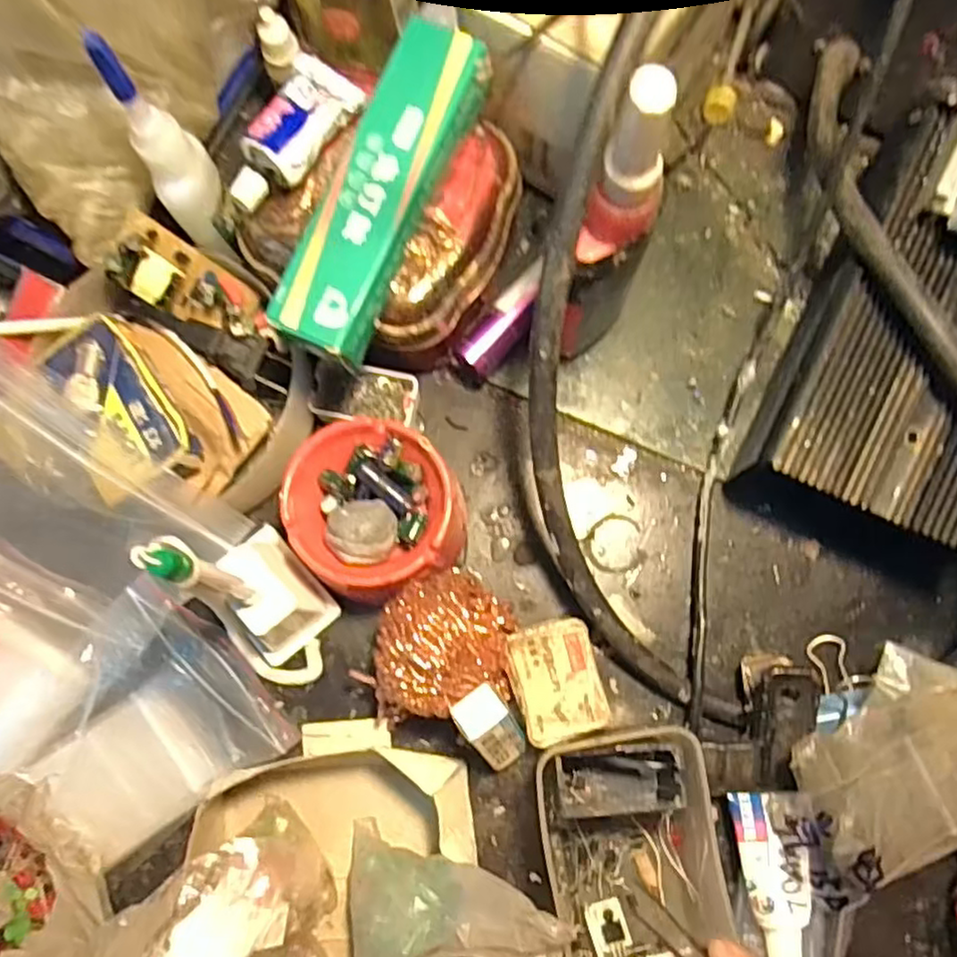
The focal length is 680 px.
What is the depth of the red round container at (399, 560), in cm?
33.1
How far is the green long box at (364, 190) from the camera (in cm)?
28.5
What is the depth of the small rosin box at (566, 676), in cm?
33.6
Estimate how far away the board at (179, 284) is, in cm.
33.7
